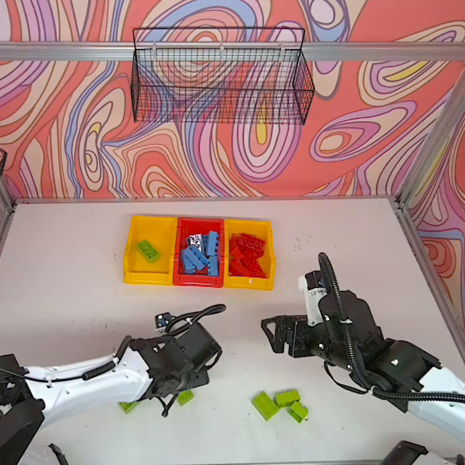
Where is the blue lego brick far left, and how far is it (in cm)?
(193, 258), 103.8 cm
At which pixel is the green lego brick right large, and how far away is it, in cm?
(263, 403), 84.6 cm
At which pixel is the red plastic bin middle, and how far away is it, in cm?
(185, 227), 106.9 cm
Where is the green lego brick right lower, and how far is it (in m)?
(297, 410), 0.825 m
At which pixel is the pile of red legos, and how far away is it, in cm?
(246, 250), 108.7 cm
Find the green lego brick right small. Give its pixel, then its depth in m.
(281, 398), 0.842 m
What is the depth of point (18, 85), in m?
1.010
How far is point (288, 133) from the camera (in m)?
1.134
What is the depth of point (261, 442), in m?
0.826
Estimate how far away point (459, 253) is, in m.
1.041
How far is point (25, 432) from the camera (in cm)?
42.5
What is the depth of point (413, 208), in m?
1.259
